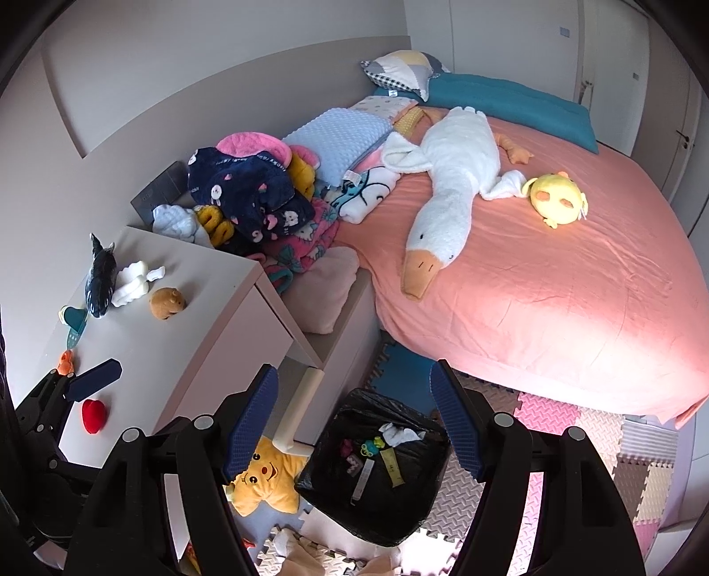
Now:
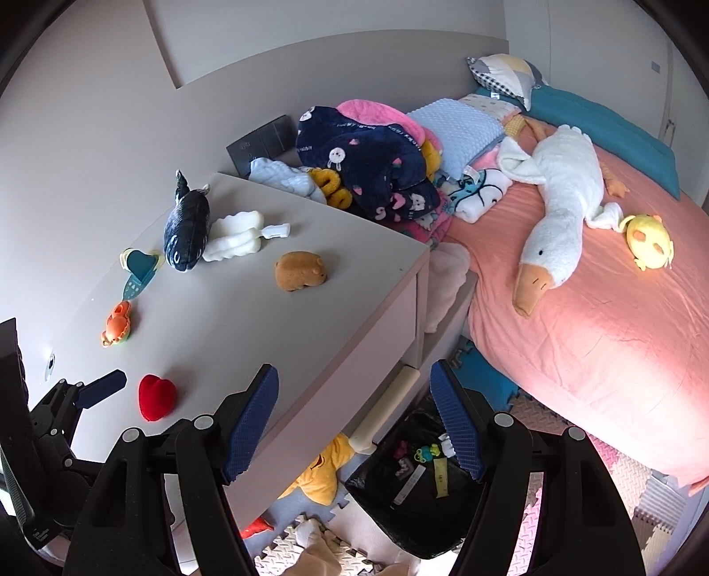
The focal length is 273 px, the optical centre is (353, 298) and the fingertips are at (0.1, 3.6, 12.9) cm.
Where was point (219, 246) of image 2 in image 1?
[120, 293]
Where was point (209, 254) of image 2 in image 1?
[116, 300]
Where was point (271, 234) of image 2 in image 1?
[153, 277]
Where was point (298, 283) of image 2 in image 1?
[165, 312]
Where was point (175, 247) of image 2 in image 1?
[90, 300]
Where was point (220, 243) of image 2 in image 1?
[121, 291]
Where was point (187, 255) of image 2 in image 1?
[98, 305]
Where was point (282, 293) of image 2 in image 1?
[160, 322]
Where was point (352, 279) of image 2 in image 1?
[201, 302]
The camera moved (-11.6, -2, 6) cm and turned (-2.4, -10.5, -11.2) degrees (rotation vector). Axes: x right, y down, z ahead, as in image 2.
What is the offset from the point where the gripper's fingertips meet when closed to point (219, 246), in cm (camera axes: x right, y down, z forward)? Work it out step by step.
Same point in image 1: (120, 293)
Lens distortion: too large to triangulate
Estimated depth ~ 28.4 cm
Right of the camera ~ -15.5 cm
Down from the camera ~ -6.0 cm
Offset = (right, down, depth) - fingertips = (-15.5, -6.0, 28.4) - (0.1, 3.6, 12.9) = (-15.6, -9.6, 15.5) cm
Would the fingertips close on that exact spot? no
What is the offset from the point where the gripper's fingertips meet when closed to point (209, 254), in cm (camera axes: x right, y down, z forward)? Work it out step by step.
Same point in image 1: (116, 300)
Lens distortion: too large to triangulate
Estimated depth ~ 28.8 cm
Right of the camera ~ -17.1 cm
Down from the camera ~ -5.2 cm
Offset = (right, down, depth) - fingertips = (-17.1, -5.2, 28.8) - (0.1, 3.6, 12.9) = (-17.2, -8.8, 15.9) cm
Would the fingertips close on that exact spot? no
